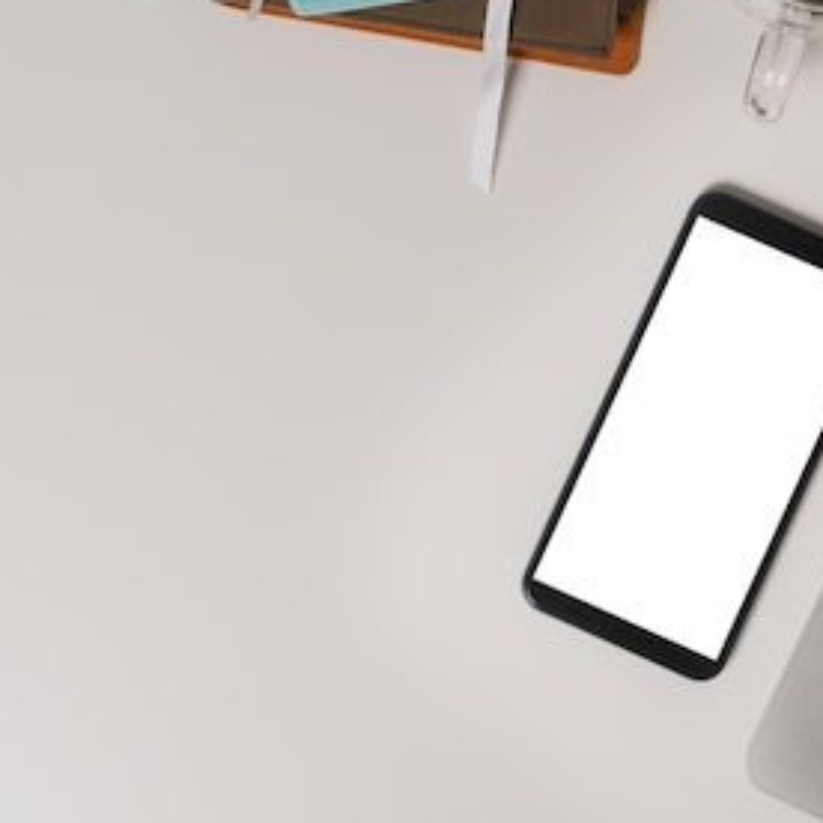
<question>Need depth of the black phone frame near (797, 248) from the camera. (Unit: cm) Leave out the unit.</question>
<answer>68.3</answer>
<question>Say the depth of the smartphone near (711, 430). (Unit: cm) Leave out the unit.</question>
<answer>69.2</answer>
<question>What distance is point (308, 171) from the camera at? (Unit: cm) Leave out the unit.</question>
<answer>69.7</answer>
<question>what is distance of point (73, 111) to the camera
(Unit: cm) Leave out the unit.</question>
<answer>70.1</answer>
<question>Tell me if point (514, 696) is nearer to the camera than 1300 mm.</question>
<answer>yes</answer>
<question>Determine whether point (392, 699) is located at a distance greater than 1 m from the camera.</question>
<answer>no</answer>
